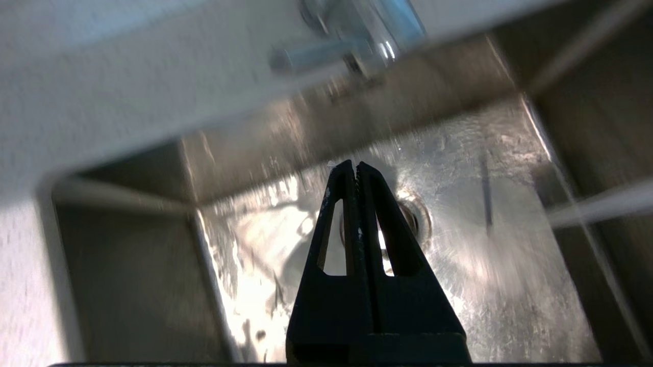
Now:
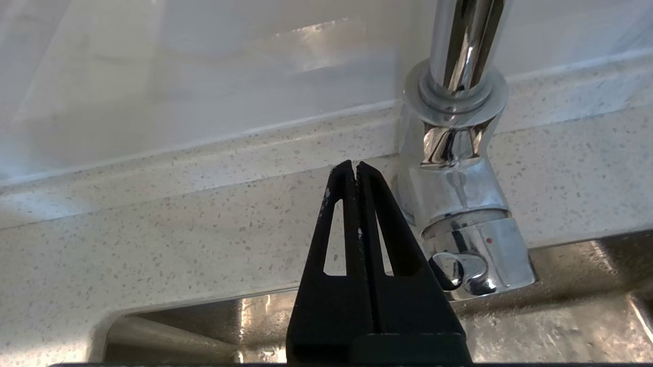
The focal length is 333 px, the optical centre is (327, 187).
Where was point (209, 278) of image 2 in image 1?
[137, 125]
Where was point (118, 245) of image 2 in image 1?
[25, 114]
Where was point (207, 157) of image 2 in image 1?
out of view
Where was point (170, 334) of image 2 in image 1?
[119, 194]
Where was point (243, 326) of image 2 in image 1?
[190, 178]
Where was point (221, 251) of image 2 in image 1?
[141, 98]
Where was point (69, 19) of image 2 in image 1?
out of view
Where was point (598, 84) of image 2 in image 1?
out of view
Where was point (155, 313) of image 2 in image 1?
[94, 170]
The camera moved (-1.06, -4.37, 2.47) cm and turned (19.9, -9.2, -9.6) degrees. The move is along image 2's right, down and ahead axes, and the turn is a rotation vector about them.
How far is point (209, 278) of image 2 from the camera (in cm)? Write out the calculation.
Same point in image 1: (137, 125)
Lens distortion: small
Without the rotation = (137, 125) rotated by (-19.9, 9.2, 9.6) degrees = (207, 218)
Disparity in y = 218 - 278 = -60 px
Pixels from centre = 218 - 187 = 31 px
Depth = (focal length * move down - pixels from centre * move ahead) / disparity = (333 * (-4.37) - 31 * 2.47) / (-60) = (-1455.21 - 76.57) / (-60) = -1531.78 / (-60) = 25.5 cm
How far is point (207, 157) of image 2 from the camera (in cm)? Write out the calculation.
Same point in image 1: out of view, so can't triangulate
Estimated depth: about 27.2 cm
